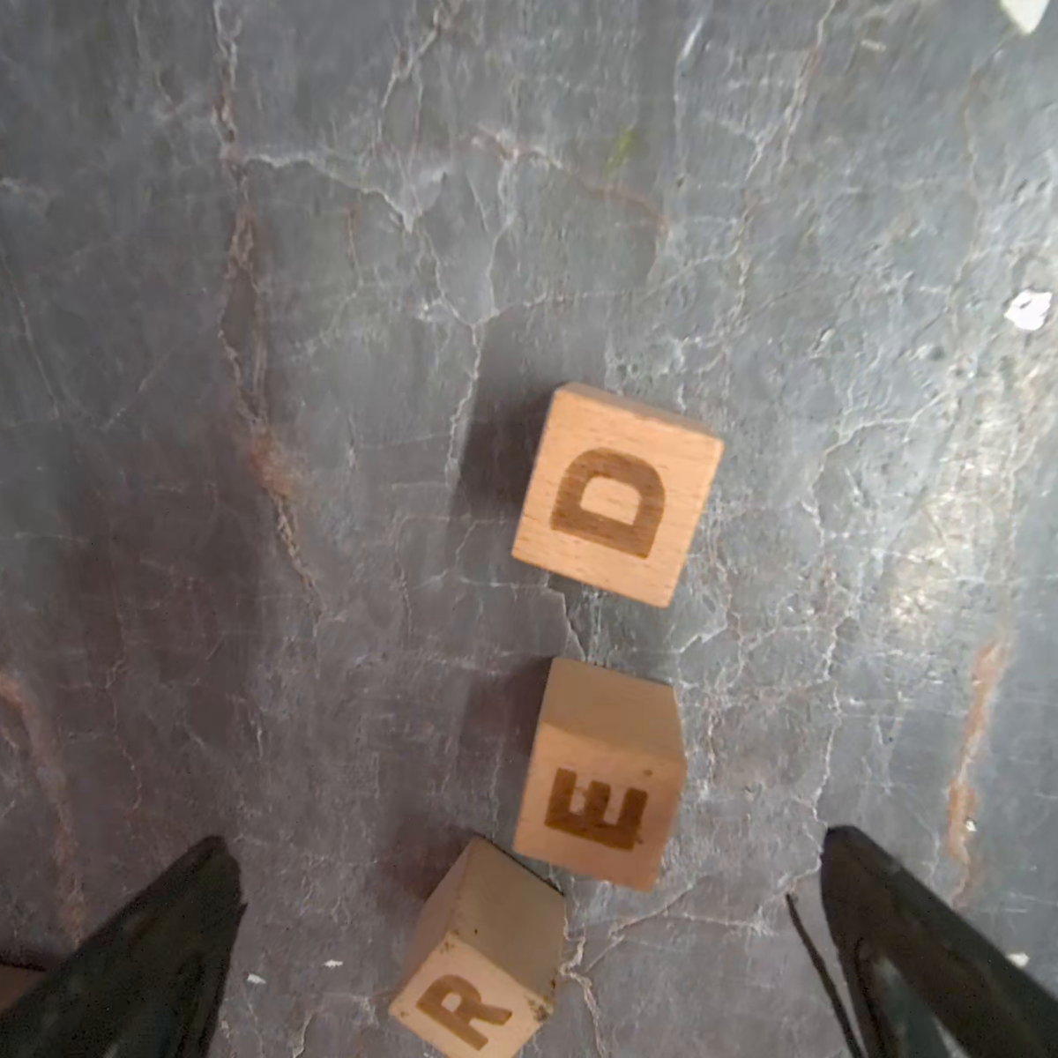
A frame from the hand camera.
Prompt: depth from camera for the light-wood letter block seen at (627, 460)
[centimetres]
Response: 10.2

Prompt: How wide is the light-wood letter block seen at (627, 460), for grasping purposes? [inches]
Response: 1.2

